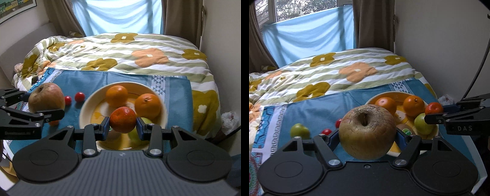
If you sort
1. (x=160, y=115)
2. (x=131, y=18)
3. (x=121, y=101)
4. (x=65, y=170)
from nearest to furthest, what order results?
(x=65, y=170) → (x=160, y=115) → (x=121, y=101) → (x=131, y=18)

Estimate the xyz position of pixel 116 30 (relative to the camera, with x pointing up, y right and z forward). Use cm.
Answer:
(92.3, -7.9, 146.2)

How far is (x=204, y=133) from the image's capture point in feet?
1.387

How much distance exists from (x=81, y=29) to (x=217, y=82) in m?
1.933

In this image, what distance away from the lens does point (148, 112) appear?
23.0cm

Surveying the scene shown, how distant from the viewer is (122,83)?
12.43 inches

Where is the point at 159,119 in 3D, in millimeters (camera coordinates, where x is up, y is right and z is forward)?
(-60, 83, 238)

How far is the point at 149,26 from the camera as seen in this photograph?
1.319 meters

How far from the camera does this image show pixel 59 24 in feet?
4.606

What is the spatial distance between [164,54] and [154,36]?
1.201ft

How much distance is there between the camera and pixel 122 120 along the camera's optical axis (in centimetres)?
12.4

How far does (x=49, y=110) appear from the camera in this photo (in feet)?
0.460

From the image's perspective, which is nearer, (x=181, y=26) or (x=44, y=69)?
(x=44, y=69)

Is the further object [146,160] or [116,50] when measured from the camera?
[116,50]

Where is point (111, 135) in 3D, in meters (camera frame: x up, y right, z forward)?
(-0.081, -0.020, 0.206)

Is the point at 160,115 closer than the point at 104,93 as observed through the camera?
Yes

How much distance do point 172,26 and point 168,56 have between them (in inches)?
25.09

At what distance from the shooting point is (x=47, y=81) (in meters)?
0.437

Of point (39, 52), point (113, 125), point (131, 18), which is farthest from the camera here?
point (131, 18)

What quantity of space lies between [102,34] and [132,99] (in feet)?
4.046

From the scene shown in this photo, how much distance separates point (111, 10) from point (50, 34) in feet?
3.339

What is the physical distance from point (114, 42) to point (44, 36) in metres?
1.147

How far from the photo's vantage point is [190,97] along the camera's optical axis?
0.280 meters
